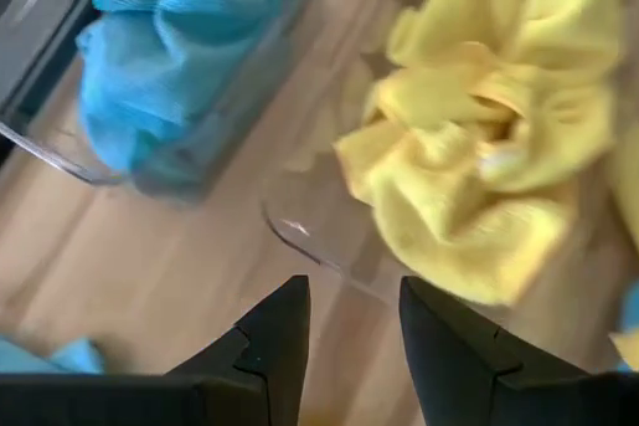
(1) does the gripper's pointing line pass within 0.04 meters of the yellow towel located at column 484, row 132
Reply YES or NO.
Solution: NO
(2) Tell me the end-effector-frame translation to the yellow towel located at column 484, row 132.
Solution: 0.086 meters to the right / 0.027 meters up / 0.150 meters forward
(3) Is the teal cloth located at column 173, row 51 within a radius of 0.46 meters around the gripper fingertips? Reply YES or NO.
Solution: YES
